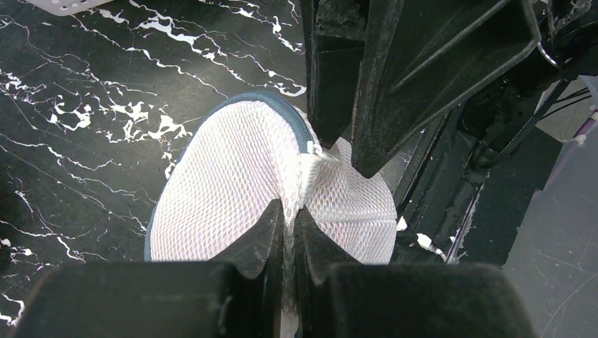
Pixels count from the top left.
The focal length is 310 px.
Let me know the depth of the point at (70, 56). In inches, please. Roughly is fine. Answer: 12 in
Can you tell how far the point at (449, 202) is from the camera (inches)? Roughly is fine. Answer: 13 in
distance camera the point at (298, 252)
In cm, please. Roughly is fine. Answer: 10 cm
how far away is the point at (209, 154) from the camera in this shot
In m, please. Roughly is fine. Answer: 0.19 m
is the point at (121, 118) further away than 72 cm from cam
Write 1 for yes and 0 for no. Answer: 0
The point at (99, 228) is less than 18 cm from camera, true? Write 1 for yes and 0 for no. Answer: 0
